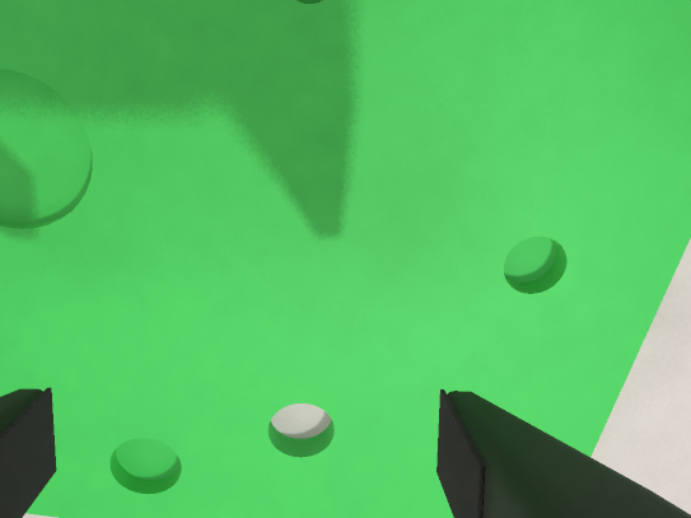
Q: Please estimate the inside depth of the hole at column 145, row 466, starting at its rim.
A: about 0.6 centimetres
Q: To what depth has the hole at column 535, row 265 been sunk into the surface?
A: about 0.7 centimetres
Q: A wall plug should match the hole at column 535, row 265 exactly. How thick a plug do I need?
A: about 1.7 centimetres
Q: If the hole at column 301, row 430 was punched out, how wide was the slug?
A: about 2.0 centimetres
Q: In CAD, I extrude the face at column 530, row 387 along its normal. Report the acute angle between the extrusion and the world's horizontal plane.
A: about 90 degrees
